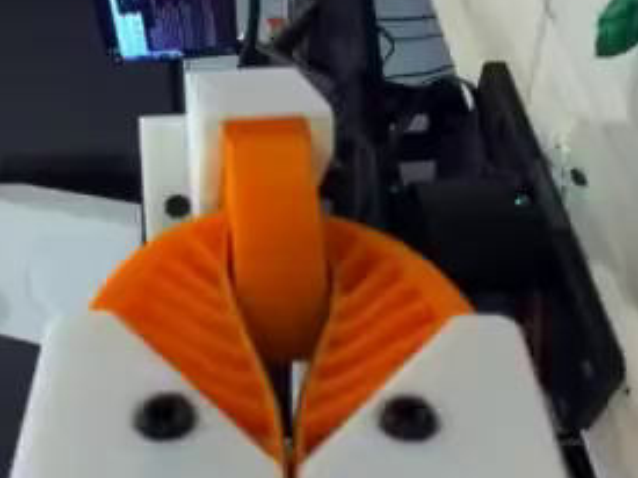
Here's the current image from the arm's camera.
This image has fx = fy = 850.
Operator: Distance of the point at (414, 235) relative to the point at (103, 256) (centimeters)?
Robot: 16.7 cm
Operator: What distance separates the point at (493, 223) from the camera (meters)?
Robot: 0.415 m, roughly.
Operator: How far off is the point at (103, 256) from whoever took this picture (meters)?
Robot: Roughly 0.308 m from the viewpoint.
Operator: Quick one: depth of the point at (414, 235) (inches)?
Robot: Around 16.5 in.
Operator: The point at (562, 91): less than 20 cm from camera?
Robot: no
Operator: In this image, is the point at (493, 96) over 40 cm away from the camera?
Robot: yes
